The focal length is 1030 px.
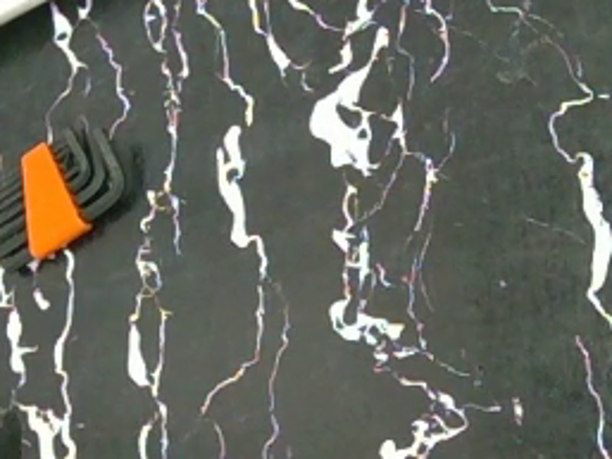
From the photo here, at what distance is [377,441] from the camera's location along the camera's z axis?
14.52 inches

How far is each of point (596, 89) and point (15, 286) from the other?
0.904 ft

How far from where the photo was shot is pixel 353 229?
39.5 centimetres

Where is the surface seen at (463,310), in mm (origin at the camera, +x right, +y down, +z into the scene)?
(56, 29, 363)

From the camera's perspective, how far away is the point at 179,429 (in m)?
0.41

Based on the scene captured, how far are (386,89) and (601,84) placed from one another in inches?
3.28

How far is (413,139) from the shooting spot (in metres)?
0.39

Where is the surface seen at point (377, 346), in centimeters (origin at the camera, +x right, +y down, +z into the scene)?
(2.7, 4.3, 37.8)

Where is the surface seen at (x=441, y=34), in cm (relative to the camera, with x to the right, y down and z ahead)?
(5.2, -7.3, 39.4)

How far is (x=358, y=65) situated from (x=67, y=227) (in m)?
0.15

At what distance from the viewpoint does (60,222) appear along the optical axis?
463 millimetres

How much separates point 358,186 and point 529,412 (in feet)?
0.36

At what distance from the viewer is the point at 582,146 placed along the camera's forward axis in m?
0.35

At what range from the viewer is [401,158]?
0.39 m

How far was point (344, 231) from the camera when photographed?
0.40 m

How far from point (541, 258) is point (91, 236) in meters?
0.21

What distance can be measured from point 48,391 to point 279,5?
0.640ft

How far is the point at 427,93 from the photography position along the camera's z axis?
39.2 cm
